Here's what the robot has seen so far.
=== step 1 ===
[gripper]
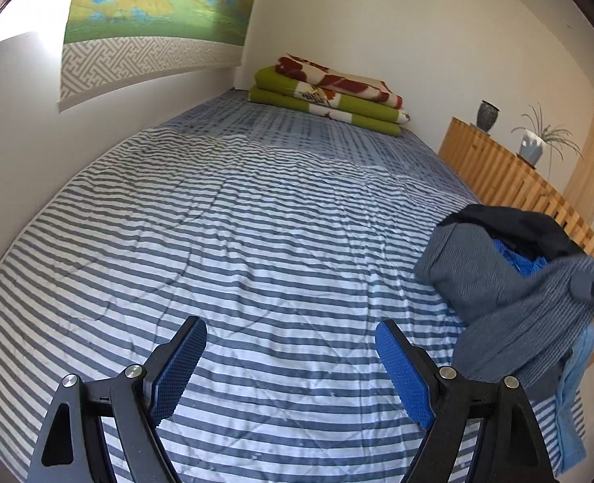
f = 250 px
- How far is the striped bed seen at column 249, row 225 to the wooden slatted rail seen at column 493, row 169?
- I'd say 1.07 m.
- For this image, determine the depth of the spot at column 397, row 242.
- I'd say 0.48 m.
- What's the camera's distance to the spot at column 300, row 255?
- Somewhere near 0.41 m.
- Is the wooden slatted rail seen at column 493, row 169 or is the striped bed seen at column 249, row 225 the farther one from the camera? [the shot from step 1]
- The more distant is the wooden slatted rail.
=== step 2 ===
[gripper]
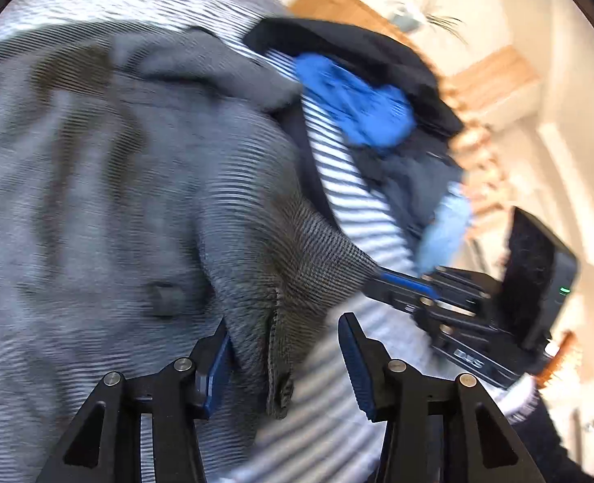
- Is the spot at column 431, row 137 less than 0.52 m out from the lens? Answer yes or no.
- Yes.
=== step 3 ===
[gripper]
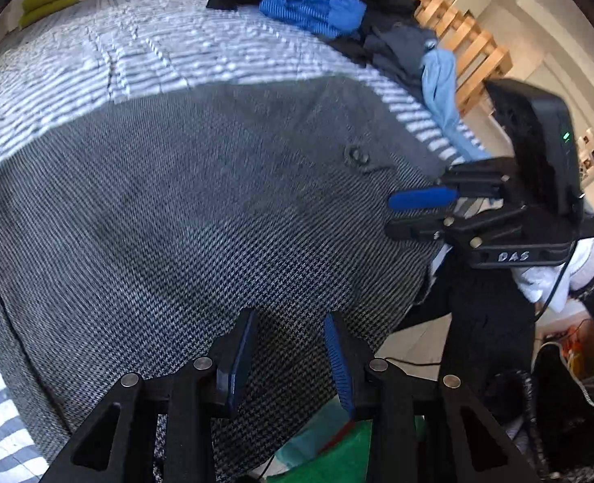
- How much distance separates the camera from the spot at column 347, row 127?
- Close to 0.22 m.
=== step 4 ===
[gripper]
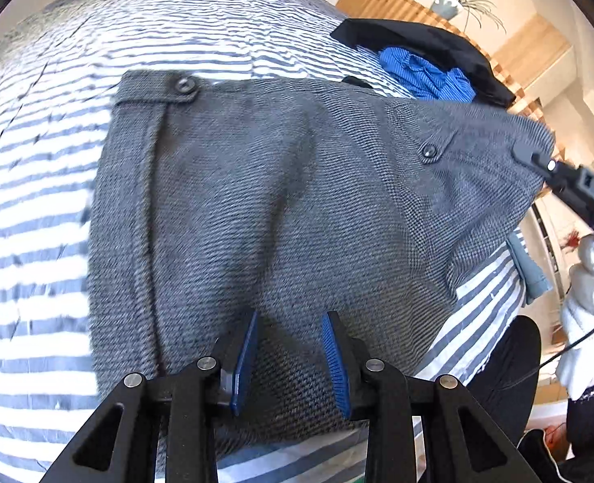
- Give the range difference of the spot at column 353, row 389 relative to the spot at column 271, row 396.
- About -0.04 m.
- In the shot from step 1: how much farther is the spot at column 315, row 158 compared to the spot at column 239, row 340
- The gap is 0.44 m.
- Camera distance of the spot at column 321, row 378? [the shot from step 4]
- Looks like 0.12 m.
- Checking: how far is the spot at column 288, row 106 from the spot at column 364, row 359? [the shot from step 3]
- Looks like 0.22 m.
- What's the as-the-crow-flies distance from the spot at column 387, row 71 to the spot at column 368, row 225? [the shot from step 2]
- approx 0.25 m
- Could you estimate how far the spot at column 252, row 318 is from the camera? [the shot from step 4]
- The camera is 0.11 m from the spot at column 252, row 318.
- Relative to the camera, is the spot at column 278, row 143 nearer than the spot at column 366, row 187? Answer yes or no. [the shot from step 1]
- No.
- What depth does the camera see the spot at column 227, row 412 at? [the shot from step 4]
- The camera is 0.06 m from the spot at column 227, row 412.
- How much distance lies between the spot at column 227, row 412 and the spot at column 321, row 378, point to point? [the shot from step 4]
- ~0.07 m
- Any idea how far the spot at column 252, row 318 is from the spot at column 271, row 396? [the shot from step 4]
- Best guess: 0.04 m.
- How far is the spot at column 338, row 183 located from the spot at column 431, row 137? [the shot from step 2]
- Looks like 0.22 m.
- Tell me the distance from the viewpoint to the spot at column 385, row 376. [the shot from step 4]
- It's roughly 0.07 m from the lens.
